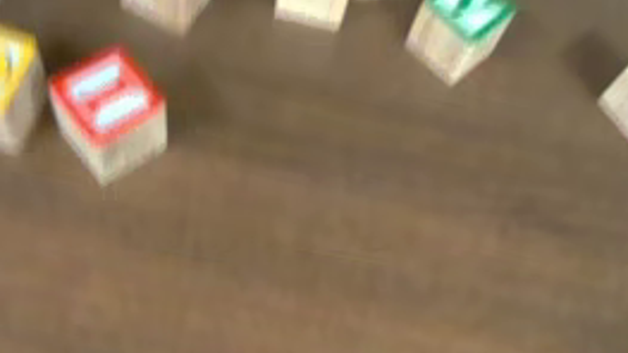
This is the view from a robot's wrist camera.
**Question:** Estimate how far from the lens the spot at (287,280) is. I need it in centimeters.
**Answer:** In this image, the depth of the spot at (287,280) is roughly 29.6 centimeters.

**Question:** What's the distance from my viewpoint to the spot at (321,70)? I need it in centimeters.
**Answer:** The spot at (321,70) lies at roughly 34.0 centimeters from the camera.

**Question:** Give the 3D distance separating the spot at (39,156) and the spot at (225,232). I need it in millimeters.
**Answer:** Straight-line distance, the spot at (39,156) to the spot at (225,232): 75 millimeters.

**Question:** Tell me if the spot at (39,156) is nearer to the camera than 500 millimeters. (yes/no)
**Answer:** Yes

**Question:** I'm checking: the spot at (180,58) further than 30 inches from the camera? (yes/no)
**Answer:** No

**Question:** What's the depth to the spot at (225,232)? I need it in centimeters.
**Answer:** The z-distance from the camera to the spot at (225,232) is 30.1 centimeters.

